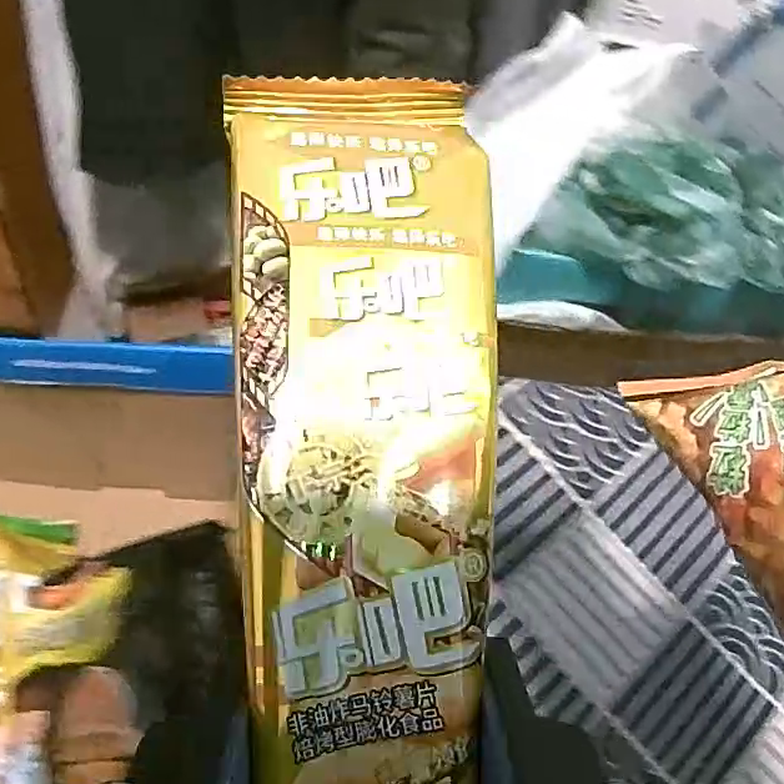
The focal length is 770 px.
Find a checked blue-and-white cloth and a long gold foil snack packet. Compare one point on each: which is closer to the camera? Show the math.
Checked blue-and-white cloth: at (628, 606), depth ~ 34.8 cm
Long gold foil snack packet: at (366, 518), depth ~ 10.4 cm
Compare the depths: 10.4 < 34.8
Answer: long gold foil snack packet
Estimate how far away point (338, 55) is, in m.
0.477
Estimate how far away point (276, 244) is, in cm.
10.7
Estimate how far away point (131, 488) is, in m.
0.364
